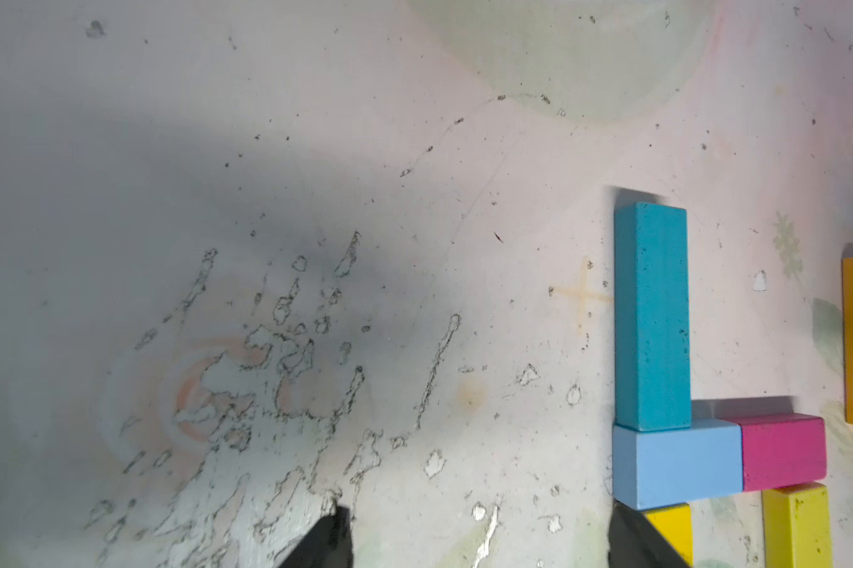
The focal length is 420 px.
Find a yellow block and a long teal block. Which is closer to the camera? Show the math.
Yellow block: pixel (798, 505), depth: about 20.0 cm
Long teal block: pixel (651, 226), depth: about 17.9 cm
Depths: 17.9 < 20.0
Closer to the camera: long teal block
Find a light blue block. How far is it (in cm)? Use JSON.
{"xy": [667, 466], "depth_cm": 17.2}
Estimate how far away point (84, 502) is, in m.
0.118
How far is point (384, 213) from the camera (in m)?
0.154
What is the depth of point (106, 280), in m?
0.124
